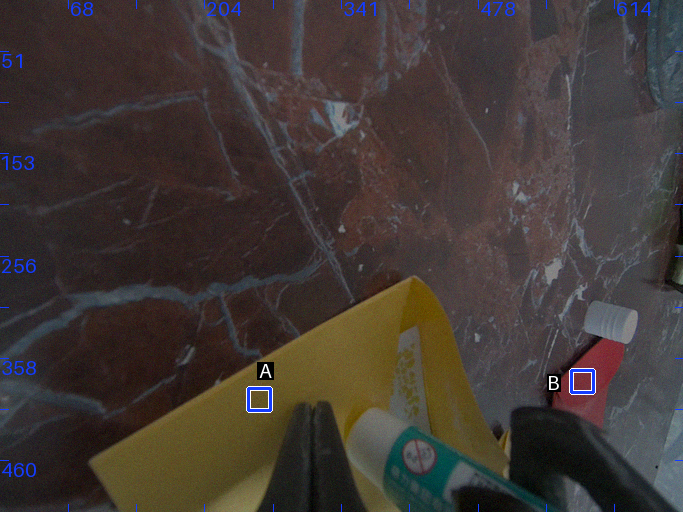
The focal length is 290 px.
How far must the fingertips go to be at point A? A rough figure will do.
approx. 0.02 m
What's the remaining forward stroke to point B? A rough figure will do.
approx. 0.09 m
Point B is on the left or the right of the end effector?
right
